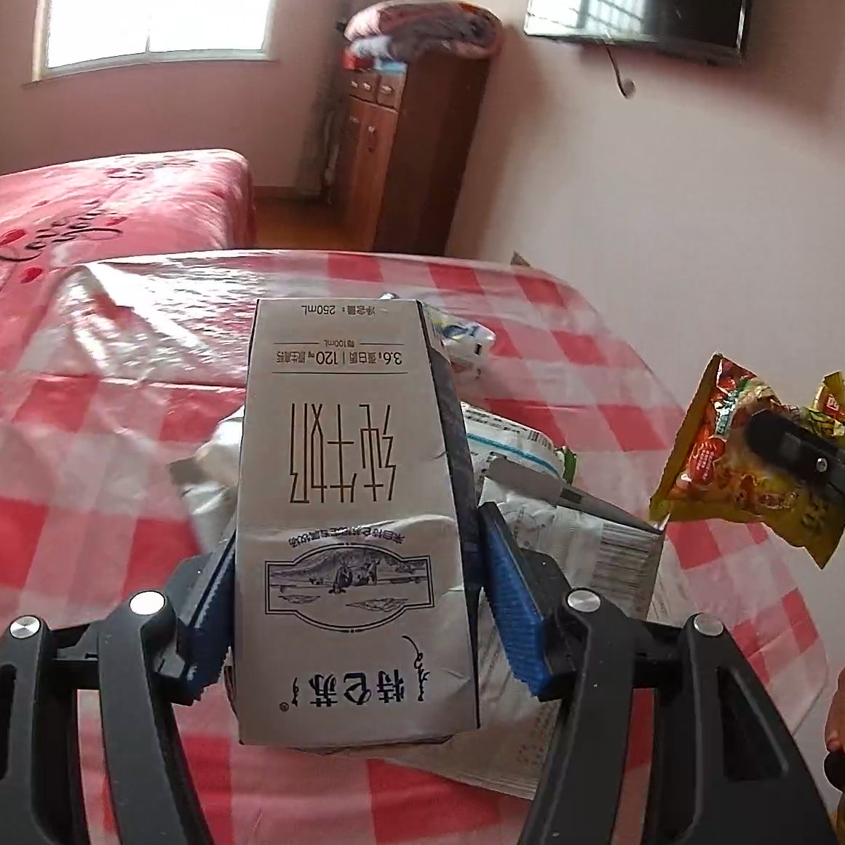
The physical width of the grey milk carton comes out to 6 centimeters.
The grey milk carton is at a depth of 9 centimeters.
